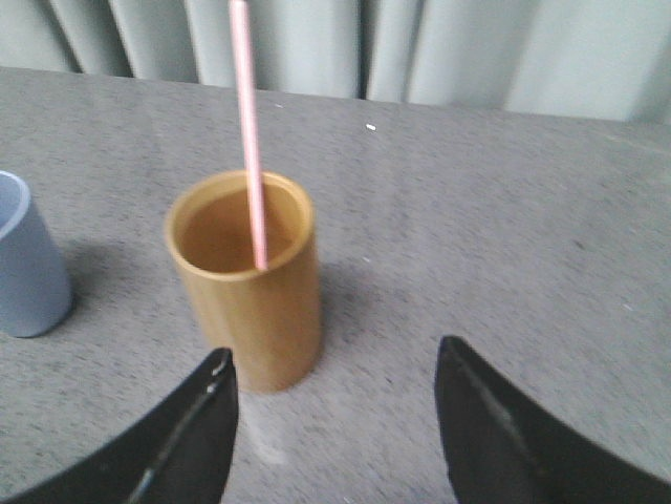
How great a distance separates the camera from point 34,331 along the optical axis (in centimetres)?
37.3

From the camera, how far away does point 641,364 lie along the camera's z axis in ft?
1.19

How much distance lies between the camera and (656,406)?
1.120ft

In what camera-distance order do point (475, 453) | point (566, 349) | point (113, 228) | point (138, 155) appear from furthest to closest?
point (138, 155)
point (113, 228)
point (566, 349)
point (475, 453)

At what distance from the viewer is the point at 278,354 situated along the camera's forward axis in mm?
310

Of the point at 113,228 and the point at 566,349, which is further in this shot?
the point at 113,228

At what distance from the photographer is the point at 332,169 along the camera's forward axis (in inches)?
19.88

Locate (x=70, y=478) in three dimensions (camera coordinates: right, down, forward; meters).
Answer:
(-0.034, 0.031, 0.067)

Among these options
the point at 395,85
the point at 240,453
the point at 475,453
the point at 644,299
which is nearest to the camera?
the point at 475,453

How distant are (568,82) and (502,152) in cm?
12.1

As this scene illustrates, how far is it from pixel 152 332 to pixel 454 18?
0.40 meters

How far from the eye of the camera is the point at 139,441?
7.6 centimetres

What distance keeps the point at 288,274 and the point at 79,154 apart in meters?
0.36

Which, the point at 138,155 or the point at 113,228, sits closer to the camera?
the point at 113,228

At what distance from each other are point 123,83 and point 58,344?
0.35 meters

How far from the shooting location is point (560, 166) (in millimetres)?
506

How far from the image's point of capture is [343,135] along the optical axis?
541 millimetres

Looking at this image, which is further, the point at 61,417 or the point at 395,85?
the point at 395,85

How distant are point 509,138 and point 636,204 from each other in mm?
135

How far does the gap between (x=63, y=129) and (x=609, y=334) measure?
54.7 cm

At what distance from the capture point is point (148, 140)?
53.7 cm

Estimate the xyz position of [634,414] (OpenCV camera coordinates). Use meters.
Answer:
(0.197, 0.113, 0.338)

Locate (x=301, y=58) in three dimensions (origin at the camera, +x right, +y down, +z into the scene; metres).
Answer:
(-0.034, -0.202, 0.578)
